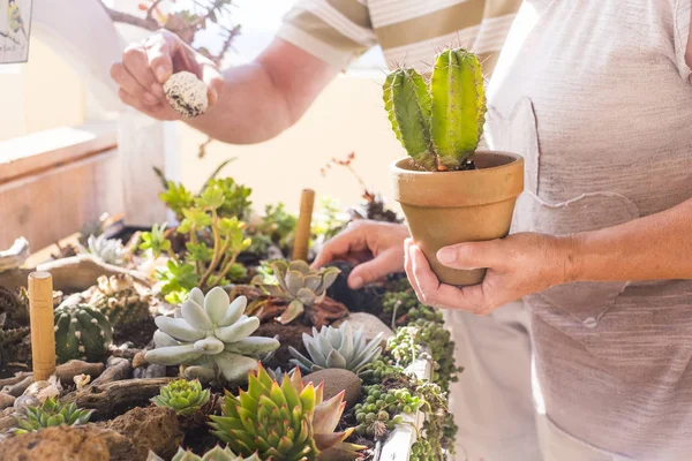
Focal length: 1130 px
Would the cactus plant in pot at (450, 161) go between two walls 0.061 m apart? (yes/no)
no

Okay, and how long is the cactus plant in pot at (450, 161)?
0.204 m

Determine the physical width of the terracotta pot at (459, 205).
0.124 m

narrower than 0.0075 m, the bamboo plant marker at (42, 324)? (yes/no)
no

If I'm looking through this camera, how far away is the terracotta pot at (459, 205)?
0.994 m

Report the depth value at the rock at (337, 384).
1.038 m

